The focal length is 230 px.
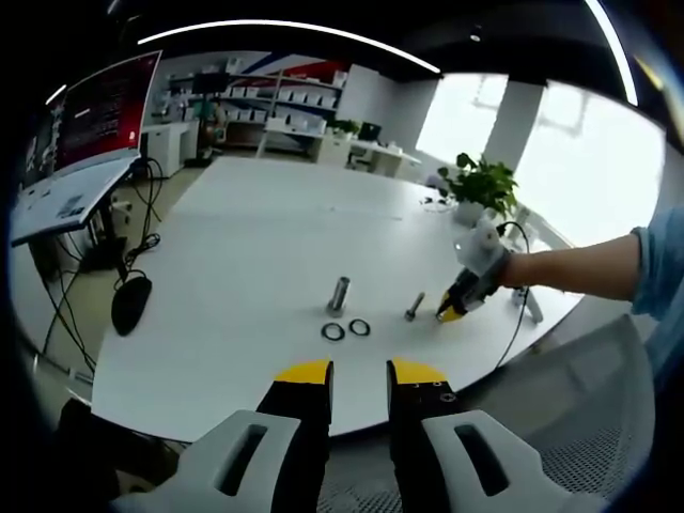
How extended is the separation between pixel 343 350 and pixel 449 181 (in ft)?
3.071

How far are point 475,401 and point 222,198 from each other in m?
0.778

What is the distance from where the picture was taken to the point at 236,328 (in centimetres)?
28.1

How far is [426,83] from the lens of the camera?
11.847 feet

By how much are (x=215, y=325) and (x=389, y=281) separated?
1.119ft

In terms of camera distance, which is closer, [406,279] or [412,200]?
[406,279]

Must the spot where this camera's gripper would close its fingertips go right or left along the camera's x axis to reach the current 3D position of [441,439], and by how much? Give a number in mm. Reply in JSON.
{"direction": "right", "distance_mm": 28}

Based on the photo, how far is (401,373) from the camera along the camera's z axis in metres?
0.090

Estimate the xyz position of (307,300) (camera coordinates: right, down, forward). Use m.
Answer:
(-0.082, 0.069, 0.367)

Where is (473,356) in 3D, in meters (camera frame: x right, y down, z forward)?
(0.217, 0.179, 0.351)

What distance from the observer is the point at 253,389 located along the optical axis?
8.67 inches

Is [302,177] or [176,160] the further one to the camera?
[176,160]

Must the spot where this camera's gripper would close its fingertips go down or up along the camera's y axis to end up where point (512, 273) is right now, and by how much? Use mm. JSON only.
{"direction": "up", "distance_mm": 29}

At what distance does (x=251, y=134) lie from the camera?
14.127ft

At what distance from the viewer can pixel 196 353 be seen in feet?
0.739

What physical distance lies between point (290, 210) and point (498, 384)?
25.79 inches

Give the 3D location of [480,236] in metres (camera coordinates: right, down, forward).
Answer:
(0.179, -0.033, 0.291)

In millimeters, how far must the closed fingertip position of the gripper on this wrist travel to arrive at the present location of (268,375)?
186

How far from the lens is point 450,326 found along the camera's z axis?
403mm

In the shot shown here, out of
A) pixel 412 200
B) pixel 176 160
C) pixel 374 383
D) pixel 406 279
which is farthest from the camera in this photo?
pixel 176 160

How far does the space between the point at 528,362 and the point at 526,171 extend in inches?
102.77

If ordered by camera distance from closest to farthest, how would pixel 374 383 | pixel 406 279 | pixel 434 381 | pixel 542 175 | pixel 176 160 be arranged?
pixel 434 381
pixel 374 383
pixel 406 279
pixel 542 175
pixel 176 160

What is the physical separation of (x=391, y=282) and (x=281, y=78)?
18.802ft

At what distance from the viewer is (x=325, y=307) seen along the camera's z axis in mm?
367

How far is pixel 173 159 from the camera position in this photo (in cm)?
233.7

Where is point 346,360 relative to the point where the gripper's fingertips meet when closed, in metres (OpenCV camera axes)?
(-0.011, 0.091, 0.171)

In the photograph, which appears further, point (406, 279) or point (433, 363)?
point (406, 279)
